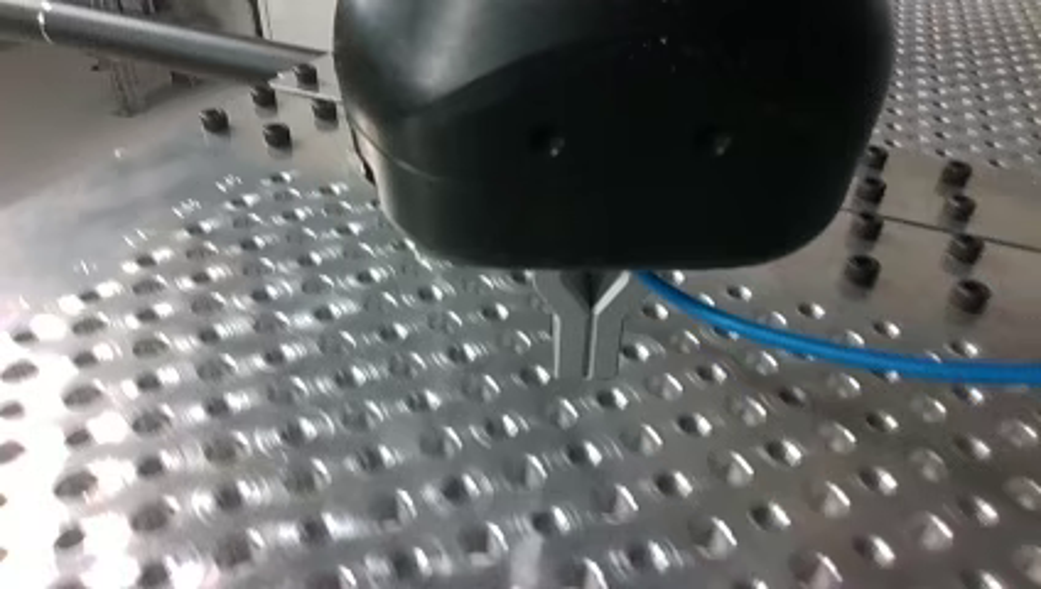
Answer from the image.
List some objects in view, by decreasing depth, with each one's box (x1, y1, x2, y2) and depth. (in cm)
1. gray metal tube: [0, 0, 319, 81], 46.4 cm
2. black bolt: [292, 64, 319, 86], 33.4 cm
3. black bolt: [250, 86, 277, 108], 31.1 cm
4. black bolt: [312, 98, 339, 123], 30.4 cm
5. black bolt: [199, 108, 228, 133], 28.9 cm
6. black bolt: [862, 145, 889, 172], 28.7 cm
7. black bolt: [263, 123, 292, 150], 28.0 cm
8. black bolt: [940, 160, 972, 187], 27.9 cm
9. black bolt: [854, 177, 886, 204], 26.5 cm
10. black bolt: [943, 194, 977, 223], 25.7 cm
11. black bolt: [852, 214, 884, 243], 24.4 cm
12. black bolt: [948, 233, 985, 265], 23.5 cm
13. black bolt: [845, 255, 881, 287], 22.2 cm
14. black bolt: [950, 280, 992, 314], 21.3 cm

